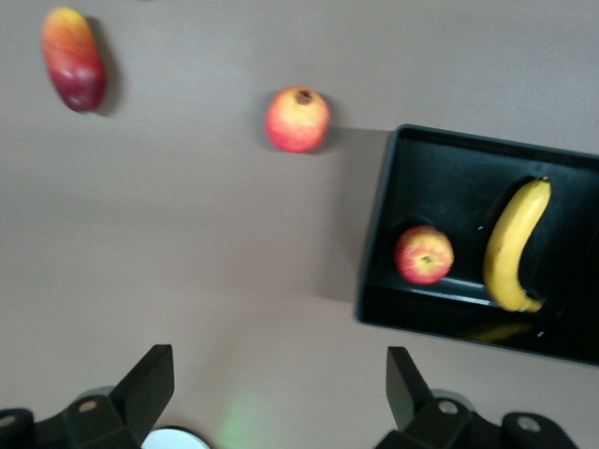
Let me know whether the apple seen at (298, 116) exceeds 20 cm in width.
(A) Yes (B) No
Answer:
B
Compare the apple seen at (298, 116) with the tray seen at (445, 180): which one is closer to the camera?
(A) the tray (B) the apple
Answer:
B
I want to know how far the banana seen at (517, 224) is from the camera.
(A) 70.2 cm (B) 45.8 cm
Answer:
B
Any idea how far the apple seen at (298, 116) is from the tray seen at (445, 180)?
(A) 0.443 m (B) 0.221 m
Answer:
B
